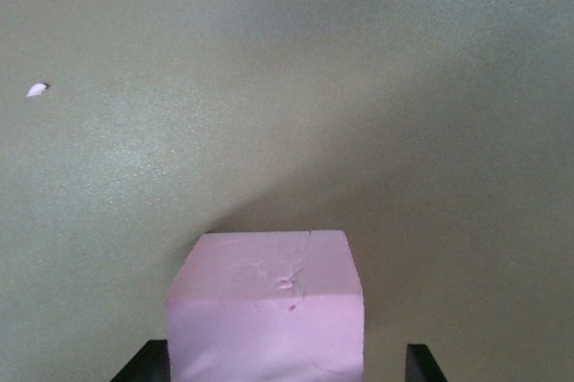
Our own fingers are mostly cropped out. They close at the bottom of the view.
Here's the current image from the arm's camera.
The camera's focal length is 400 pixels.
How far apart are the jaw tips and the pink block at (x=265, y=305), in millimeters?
about 50 millimeters

